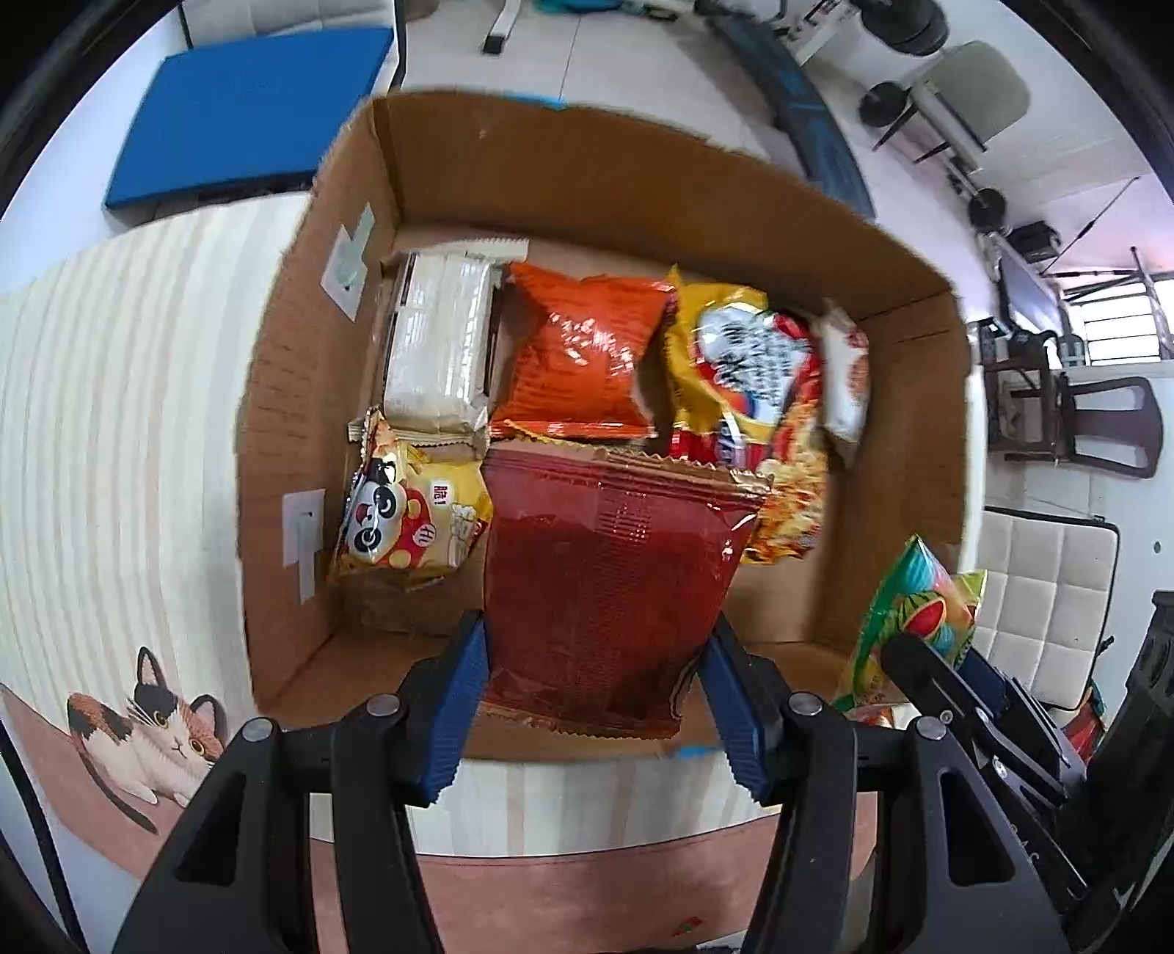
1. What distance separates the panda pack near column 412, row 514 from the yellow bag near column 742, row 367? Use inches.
7.1 in
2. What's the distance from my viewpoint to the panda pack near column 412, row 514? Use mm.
188 mm
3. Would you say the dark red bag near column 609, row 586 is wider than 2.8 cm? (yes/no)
yes
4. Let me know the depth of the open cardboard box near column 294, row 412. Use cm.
14.1 cm
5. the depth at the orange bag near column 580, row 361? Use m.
0.202 m
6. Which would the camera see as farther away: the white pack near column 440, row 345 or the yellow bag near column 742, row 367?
the yellow bag
